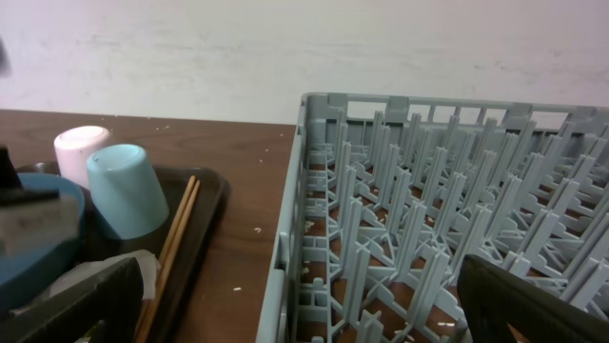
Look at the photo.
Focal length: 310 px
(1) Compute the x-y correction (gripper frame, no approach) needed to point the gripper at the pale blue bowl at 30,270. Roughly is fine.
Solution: Left by 21 cm, then down by 9 cm
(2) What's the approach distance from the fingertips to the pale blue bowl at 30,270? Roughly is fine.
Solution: About 11 cm
